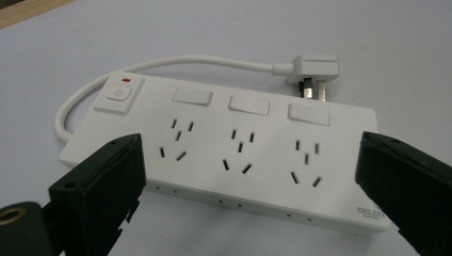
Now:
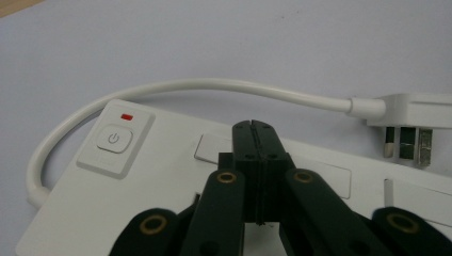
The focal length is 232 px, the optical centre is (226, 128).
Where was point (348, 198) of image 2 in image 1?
[266, 115]
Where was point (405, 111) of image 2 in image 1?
[301, 66]
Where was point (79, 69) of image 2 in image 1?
[84, 58]
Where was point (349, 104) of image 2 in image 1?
[271, 66]
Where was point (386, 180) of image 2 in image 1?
[289, 105]
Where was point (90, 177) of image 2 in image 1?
[104, 116]
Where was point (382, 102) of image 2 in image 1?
[291, 64]
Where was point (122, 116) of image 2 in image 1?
[122, 80]
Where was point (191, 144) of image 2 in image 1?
[170, 93]
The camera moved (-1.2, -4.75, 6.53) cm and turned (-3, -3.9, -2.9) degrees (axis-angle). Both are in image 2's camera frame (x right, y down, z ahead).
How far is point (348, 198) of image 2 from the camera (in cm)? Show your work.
Match in image 1: (266, 115)
Lens distortion: small
Without the rotation = (266, 115) rotated by (3, 3.9, 2.9) degrees = (284, 105)
Disparity in y = 105 - 198 = -93 px
Pixels from centre = 105 - 128 = -23 px
Depth = (focal length * move down - pixels from centre * move ahead) / disparity = (232 * (-4.75) - (-23) * 6.53) / (-93) = (-1102 - (-150.19)) / (-93) = -951.81 / (-93) = 10.2 cm
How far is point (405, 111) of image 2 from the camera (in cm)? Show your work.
Match in image 1: (301, 66)
Lens distortion: small
Without the rotation = (301, 66) rotated by (3, 3.9, 2.9) degrees = (324, 55)
Disparity in x = 324 - 405 = -81 px
Pixels from centre = 324 - 226 = 98 px
Depth = (focal length * move right - pixels from centre * move ahead) / disparity = (232 * (-1.2) - 98 * 6.53) / (-81) = (-278.4 - 639.94) / (-81) = -918.34 / (-81) = 11.3 cm
